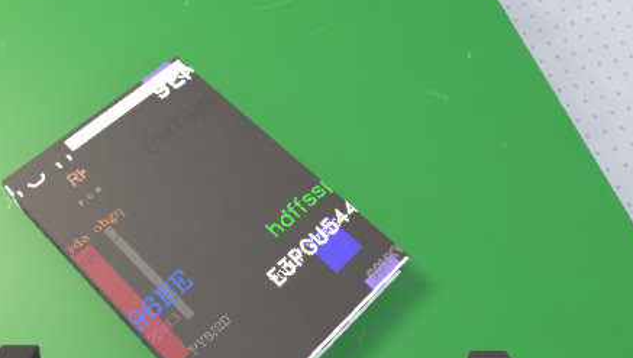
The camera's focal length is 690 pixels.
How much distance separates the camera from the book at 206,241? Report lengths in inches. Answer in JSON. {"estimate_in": 14.2}
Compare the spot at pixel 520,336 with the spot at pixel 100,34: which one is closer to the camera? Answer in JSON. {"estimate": "spot at pixel 520,336"}
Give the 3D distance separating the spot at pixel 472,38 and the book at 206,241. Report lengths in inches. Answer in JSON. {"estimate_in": 9.3}
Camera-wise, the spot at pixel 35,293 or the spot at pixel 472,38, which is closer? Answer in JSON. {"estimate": "spot at pixel 35,293"}
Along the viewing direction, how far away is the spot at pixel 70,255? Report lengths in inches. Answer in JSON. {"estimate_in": 13.8}
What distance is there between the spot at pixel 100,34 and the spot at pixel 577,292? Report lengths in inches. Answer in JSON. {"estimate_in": 13.0}
